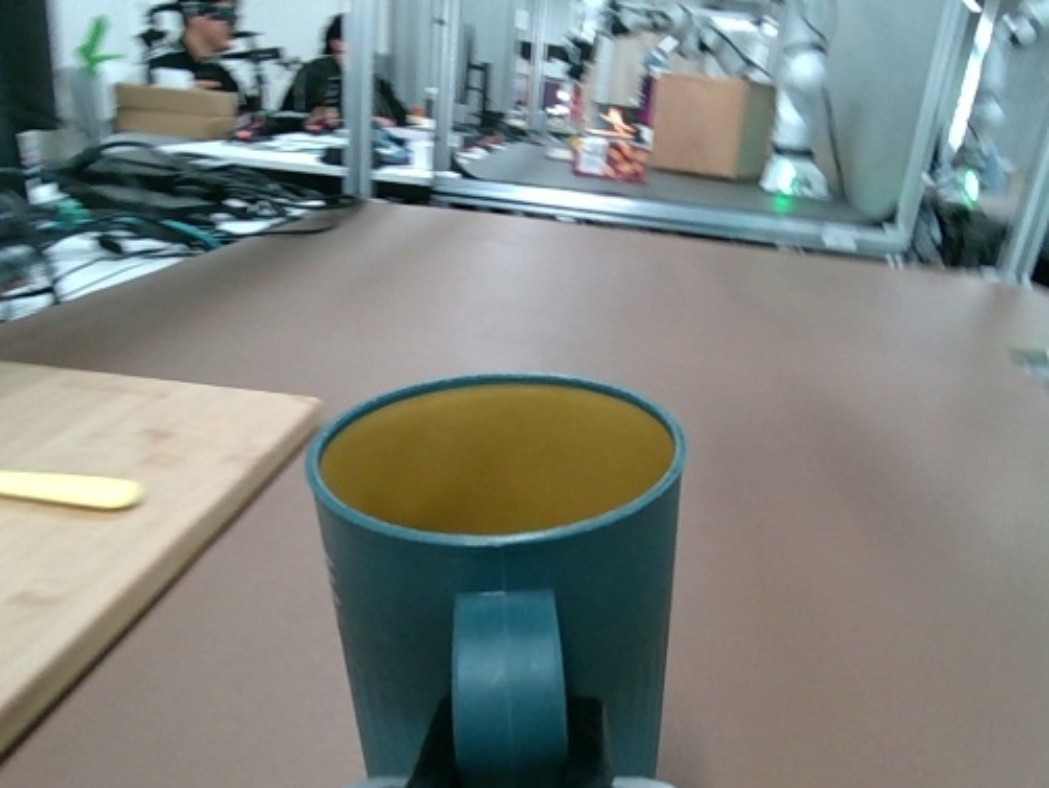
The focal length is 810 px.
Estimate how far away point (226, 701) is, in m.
0.284
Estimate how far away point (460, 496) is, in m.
0.199
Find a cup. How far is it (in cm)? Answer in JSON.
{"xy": [496, 508], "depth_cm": 20.2}
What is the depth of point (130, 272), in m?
0.829
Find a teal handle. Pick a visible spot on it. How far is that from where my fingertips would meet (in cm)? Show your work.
Where the fingertips would meet: at (519, 745), depth: about 16.4 cm
Teal handle: at (510, 707), depth: about 12.6 cm
Ahead = object depth - fingertip depth = 12.6 - 16.4 = -3.8 cm
Right of the fingertips: about 0.1 cm
Down from the fingertips: about -2.1 cm
Total distance = sqrt(ahead^2 + right^2 + down^2) = sqrt((-3.8)^2 + 0.1^2 + (-2.1)^2) = 4.3 cm
